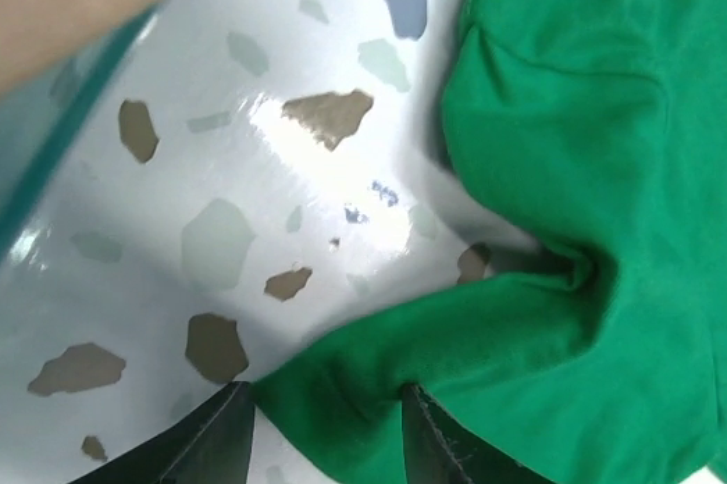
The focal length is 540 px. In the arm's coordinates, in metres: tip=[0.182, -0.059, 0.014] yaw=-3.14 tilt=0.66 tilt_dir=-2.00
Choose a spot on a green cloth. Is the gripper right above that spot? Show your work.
Green cloth: at (616, 107)
Spot straight below the gripper: (317, 385)
Offset right in the image ≈ 0.087 m
Offset up in the image ≈ 0.079 m
Image right, in the arm's axes = (cos(yaw), sin(yaw)) = (cos(-3.14), sin(-3.14)) = (-1.000, -0.002)
Image up, in the arm's axes = (-sin(yaw), cos(yaw)) = (0.002, -1.000)
Move = offset right × image right + offset up × image up = 0.087 × (-1.000, -0.002) + 0.079 × (0.002, -1.000) = (-0.087, -0.079) m
New position = tip + move = (0.182, -0.059) + (-0.087, -0.079) = (0.095, -0.138) m
Distance to move = √((-0.087)² + (-0.079)²) = 0.118 m
Lined up (within 0.02 m)? 0.118 ≥ 0.02, so no
